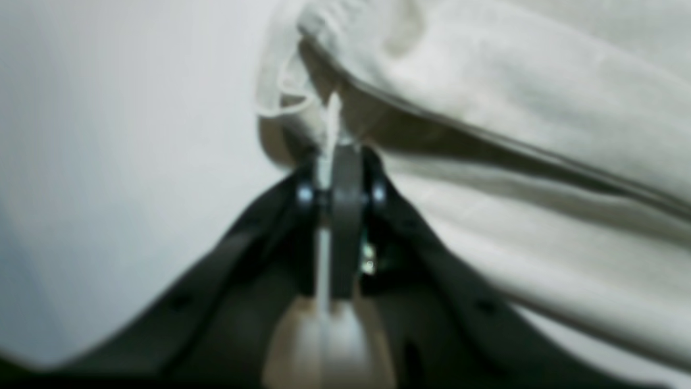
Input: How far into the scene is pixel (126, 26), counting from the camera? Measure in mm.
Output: Around 128mm.
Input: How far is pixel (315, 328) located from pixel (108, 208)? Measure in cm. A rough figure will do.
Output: Around 10cm.
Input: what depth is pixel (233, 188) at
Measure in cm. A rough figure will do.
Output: Around 13cm.
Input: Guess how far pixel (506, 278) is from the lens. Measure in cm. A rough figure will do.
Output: Around 12cm.
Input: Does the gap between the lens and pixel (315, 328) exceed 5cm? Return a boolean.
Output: True
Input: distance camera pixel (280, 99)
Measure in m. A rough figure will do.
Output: Around 0.11m.
